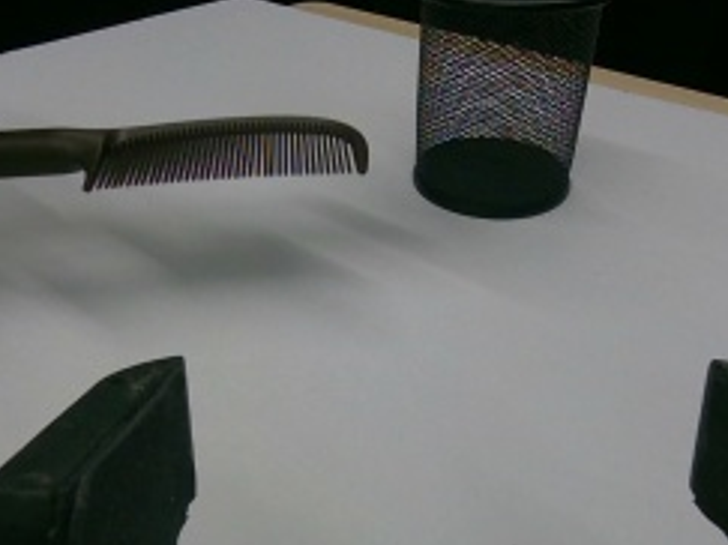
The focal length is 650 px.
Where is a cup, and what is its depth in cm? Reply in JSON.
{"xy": [507, 46], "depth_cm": 26.8}
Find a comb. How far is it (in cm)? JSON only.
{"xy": [208, 151], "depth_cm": 25.5}
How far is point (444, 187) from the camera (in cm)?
32.2
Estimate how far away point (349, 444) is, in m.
0.215
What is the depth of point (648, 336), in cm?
25.6
